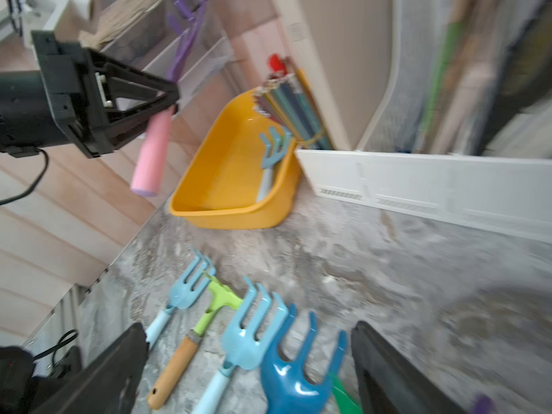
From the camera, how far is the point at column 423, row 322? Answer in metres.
The point at column 423, row 322 sits about 0.230 metres away.
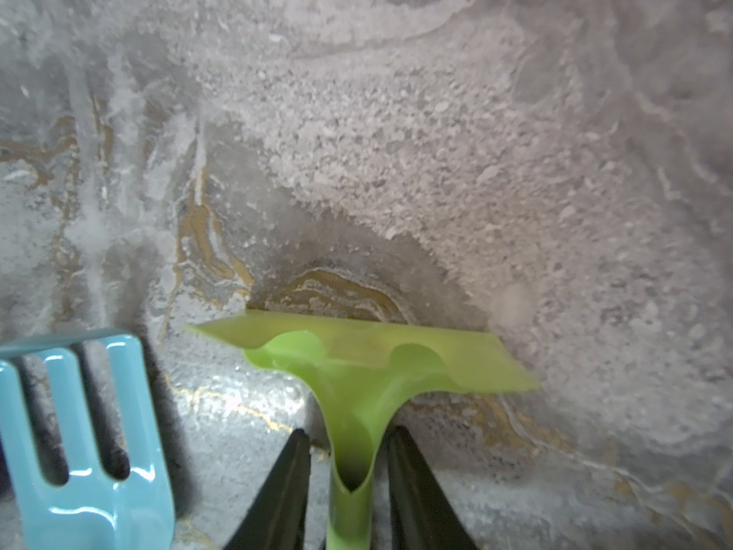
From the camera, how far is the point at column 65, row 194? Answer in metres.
The point at column 65, row 194 sits about 0.096 metres away.
